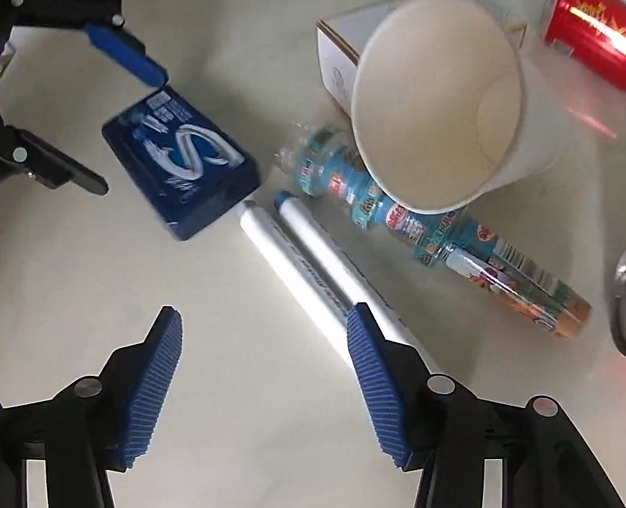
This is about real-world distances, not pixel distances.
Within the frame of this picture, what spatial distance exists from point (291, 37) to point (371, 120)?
141 mm

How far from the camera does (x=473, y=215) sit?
165 millimetres

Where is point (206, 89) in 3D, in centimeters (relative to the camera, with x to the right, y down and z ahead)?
(-6.5, -10.4, 21.2)

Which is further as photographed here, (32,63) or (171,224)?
(32,63)

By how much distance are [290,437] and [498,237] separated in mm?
110

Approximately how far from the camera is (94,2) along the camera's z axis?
15.7cm

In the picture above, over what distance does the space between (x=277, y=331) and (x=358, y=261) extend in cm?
4.5

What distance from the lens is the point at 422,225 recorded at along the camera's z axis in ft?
0.44

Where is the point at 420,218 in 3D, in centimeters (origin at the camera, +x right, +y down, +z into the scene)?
(4.0, -1.3, 13.4)

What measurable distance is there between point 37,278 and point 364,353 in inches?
7.14

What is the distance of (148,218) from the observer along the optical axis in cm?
17.8

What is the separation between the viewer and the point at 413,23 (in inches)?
4.04

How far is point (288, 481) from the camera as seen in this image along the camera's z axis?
0.13 meters

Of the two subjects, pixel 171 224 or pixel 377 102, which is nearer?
pixel 377 102

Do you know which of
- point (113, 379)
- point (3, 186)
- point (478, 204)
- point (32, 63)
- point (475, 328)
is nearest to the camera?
point (113, 379)

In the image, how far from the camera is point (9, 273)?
172 mm

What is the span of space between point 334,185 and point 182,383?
104 mm

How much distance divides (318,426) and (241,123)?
0.522 feet

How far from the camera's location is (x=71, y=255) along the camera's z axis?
0.17 metres

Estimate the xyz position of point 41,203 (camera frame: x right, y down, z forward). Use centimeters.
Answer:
(-16.9, -2.9, 18.9)

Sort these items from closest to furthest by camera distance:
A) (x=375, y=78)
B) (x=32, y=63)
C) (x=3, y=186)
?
(x=375, y=78) → (x=3, y=186) → (x=32, y=63)

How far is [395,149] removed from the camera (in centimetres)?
12.4
